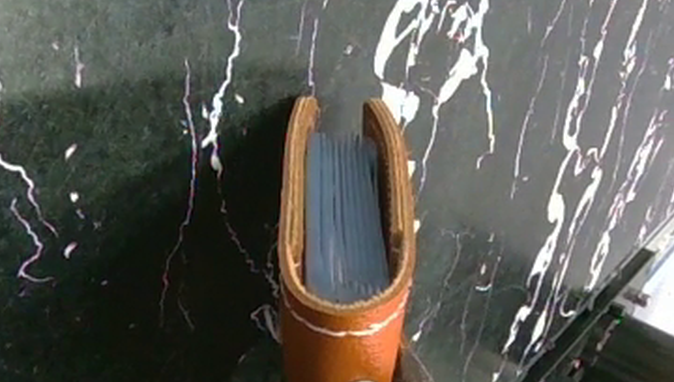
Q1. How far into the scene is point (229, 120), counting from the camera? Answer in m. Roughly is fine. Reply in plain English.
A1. Point (229, 120) lies at roughly 0.15m from the camera.

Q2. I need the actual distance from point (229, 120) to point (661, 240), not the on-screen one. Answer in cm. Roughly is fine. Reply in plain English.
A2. Point (229, 120) and point (661, 240) are 53cm apart.

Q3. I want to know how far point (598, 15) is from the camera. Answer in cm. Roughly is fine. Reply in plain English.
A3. From the viewpoint of this photo, point (598, 15) is 29cm away.

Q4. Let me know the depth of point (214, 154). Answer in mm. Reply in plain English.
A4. From where the picture was taken, point (214, 154) is about 150mm away.

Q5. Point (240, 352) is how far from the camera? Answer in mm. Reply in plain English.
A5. Point (240, 352) appears at a camera distance of 183mm.

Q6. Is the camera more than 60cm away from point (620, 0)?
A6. No

